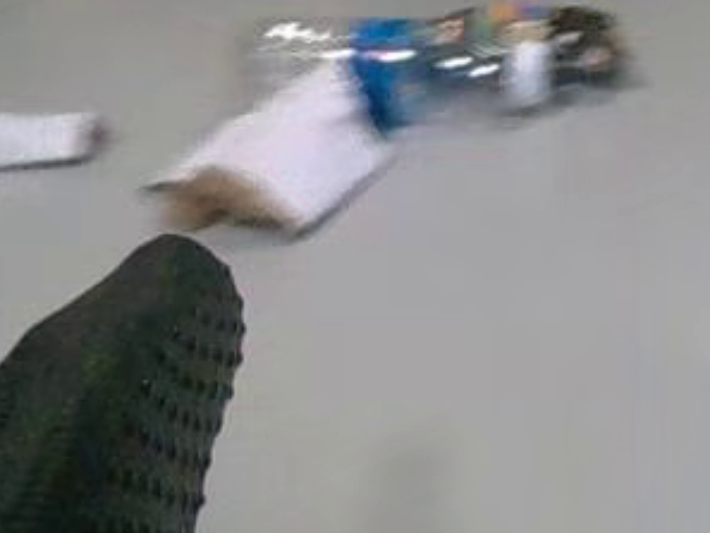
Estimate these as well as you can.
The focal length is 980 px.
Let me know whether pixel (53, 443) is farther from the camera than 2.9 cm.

yes

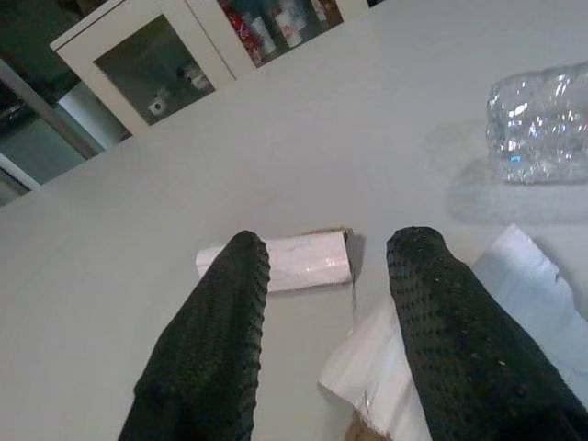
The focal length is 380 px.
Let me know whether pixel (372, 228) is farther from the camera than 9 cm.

yes

